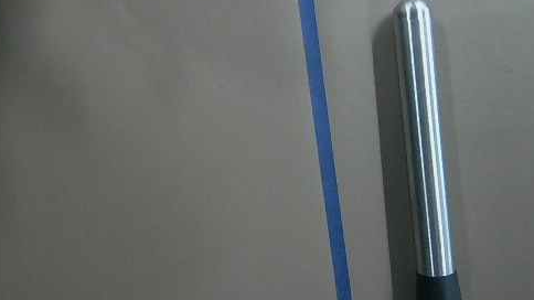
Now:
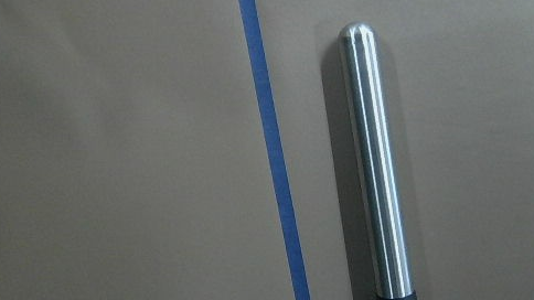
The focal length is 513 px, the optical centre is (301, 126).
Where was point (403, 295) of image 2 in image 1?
[444, 273]
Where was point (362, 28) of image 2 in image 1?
[418, 3]
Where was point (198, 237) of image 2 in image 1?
[241, 207]
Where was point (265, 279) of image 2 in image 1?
[305, 253]
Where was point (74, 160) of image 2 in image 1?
[123, 124]
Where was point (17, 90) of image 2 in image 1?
[71, 52]
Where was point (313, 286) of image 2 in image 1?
[353, 262]
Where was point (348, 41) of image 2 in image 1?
[402, 16]
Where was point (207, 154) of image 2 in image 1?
[255, 125]
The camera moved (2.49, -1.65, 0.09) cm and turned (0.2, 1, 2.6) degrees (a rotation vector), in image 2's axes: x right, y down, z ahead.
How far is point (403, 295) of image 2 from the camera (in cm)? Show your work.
Match in image 1: (444, 273)
Lens distortion: small
Without the rotation = (444, 273) rotated by (-0.2, -1, -2.6) degrees = (441, 268)
Shift in x = 441 - 403 = 38 px
Pixels from centre = 441 - 301 = 140 px
Depth = (focal length * move right - pixels from centre * move ahead) / shift = (513 * 2.49 - 140 * 0.09) / 38 = (1277.37 - 12.6) / 38 = 1264.77 / 38 = 33.3 cm
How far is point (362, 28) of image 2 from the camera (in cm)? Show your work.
Match in image 1: (418, 3)
Lens distortion: small
Without the rotation = (418, 3) rotated by (-0.2, -1, -2.6) degrees = (403, 0)
Shift in x = 403 - 362 = 41 px
Pixels from centre = 403 - 301 = 102 px
Depth = (focal length * move right - pixels from centre * move ahead) / shift = (513 * 2.49 - 102 * 0.09) / 41 = (1277.37 - 9.18) / 41 = 1268.19 / 41 = 30.9 cm
